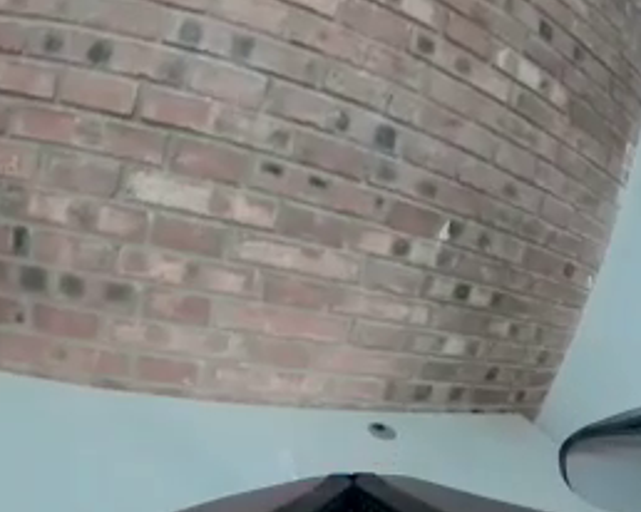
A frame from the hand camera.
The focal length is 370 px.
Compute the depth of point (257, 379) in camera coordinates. 24.9 inches or so.
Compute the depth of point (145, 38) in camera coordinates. I'd estimate 18.6 inches.
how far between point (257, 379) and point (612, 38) About 43.0 inches, straight-line.
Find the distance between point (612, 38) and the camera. Approximately 27.2 inches.
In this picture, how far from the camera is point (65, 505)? Its depth is about 12.8 inches.
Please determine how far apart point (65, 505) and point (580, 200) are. Looks like 42.3 inches.
